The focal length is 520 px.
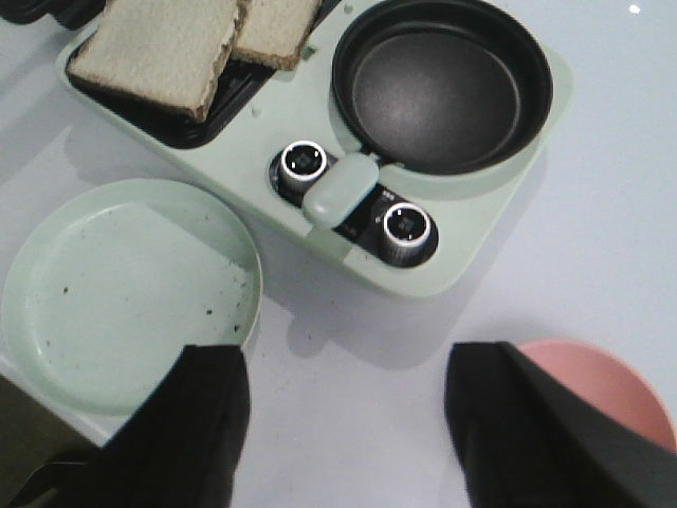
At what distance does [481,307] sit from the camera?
1.352ft

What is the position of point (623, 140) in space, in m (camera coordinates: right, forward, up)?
(0.259, 0.472, 0.091)

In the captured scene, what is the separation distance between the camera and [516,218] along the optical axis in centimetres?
44.1

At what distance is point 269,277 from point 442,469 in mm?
189

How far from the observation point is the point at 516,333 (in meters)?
0.41

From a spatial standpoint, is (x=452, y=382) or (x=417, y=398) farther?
(x=417, y=398)

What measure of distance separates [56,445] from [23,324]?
2.979ft

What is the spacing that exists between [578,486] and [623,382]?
1.053 ft

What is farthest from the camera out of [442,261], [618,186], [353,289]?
[618,186]

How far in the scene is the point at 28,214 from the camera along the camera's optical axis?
424 millimetres

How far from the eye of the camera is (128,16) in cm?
39.4

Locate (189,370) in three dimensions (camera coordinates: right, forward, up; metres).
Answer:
(-0.028, 0.100, -0.025)

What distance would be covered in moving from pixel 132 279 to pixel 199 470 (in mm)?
354

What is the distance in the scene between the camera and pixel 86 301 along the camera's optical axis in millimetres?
395

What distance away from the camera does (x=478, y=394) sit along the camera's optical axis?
0.09 meters

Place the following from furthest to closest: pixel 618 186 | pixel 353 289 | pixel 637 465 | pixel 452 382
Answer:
1. pixel 618 186
2. pixel 353 289
3. pixel 452 382
4. pixel 637 465

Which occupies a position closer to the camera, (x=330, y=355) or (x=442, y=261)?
(x=442, y=261)

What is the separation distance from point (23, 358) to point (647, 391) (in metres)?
0.42

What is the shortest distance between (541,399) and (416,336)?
321 millimetres

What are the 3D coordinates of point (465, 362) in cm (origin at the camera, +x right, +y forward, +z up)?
(2.6, 10.3, -2.4)

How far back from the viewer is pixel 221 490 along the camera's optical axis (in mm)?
87

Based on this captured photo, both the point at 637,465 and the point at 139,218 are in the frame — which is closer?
the point at 637,465

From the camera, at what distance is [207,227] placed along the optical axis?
41.9 centimetres
